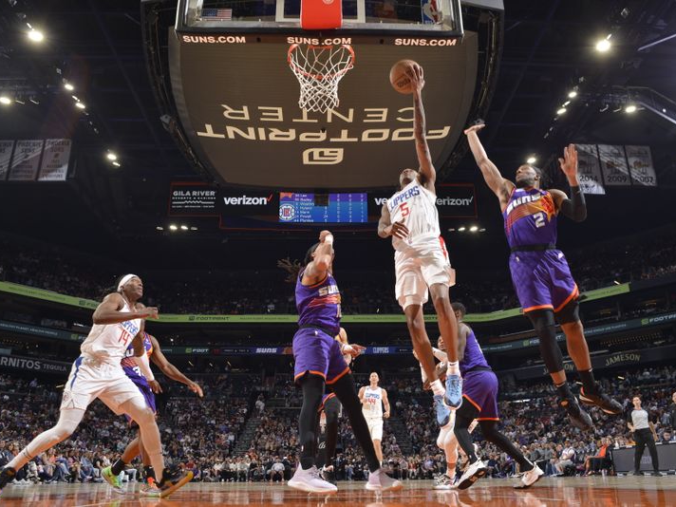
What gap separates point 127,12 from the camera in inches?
580

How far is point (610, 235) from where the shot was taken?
3064 centimetres

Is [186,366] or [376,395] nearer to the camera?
[376,395]

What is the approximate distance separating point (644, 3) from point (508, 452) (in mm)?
12742

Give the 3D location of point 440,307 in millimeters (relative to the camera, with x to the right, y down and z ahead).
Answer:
(910, 477, 4700)

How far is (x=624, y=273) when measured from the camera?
94.3 feet

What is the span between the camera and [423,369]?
496cm

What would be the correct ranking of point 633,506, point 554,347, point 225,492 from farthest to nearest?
point 225,492 > point 554,347 > point 633,506

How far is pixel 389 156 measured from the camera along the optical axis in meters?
11.9

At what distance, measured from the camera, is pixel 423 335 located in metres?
4.92

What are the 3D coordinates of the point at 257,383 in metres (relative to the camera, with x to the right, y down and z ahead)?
(-4.63, 7.50, 30.86)

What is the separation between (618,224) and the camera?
2884cm

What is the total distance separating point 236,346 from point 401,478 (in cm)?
1473

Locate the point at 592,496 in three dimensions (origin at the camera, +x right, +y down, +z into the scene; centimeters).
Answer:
(185, 176, 380)

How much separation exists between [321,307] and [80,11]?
1421 cm

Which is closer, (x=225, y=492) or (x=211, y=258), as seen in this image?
(x=225, y=492)

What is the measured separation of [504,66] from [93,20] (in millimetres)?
12681

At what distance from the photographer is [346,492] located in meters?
5.47

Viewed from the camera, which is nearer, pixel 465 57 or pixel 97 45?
pixel 465 57

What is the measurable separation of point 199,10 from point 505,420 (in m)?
25.4

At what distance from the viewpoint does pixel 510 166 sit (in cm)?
2356

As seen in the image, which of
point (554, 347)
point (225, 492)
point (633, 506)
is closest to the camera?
point (633, 506)

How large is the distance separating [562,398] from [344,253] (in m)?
27.7
